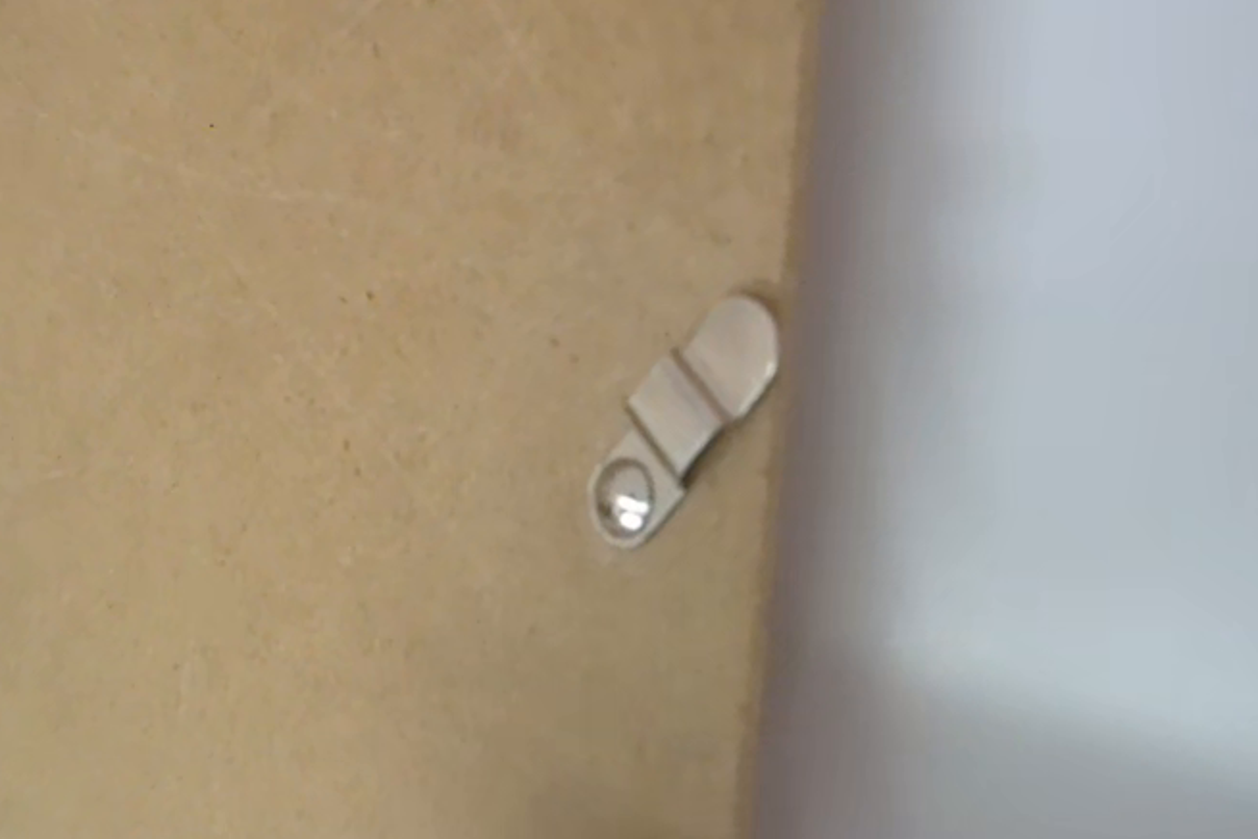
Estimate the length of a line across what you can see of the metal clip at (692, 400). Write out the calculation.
Physical span: about 2.4 cm
Edges: (595, 524), (766, 308)
Span in the image = sqrt((766 - 595)^2 + (524 - 308)^2) = 275 px
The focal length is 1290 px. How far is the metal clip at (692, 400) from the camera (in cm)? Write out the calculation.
Depth = focal length * physical span / span in the image = 1290 * 2.4 / 275 = 11.3 cm
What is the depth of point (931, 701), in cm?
11.7
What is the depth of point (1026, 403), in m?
0.109
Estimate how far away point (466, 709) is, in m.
0.132
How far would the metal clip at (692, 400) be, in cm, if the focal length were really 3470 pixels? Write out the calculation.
Depth = focal length * physical span / span in the image = 3470 * 2.4 / 275 = 30.3 cm
